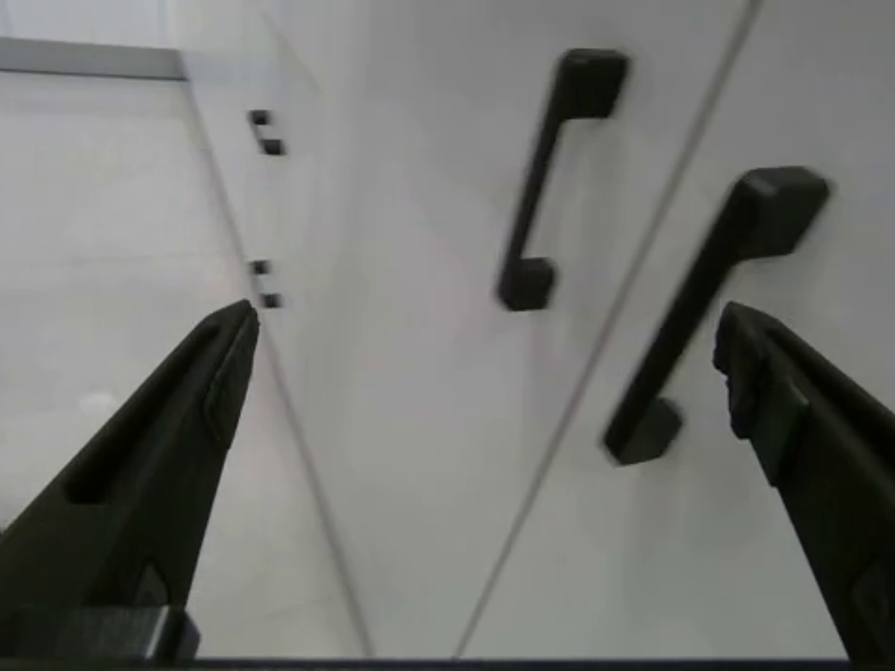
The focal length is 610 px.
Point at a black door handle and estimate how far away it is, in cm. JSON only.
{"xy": [776, 198], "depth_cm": 13.7}
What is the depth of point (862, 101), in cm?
12.9
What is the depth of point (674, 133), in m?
0.181
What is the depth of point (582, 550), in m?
0.255
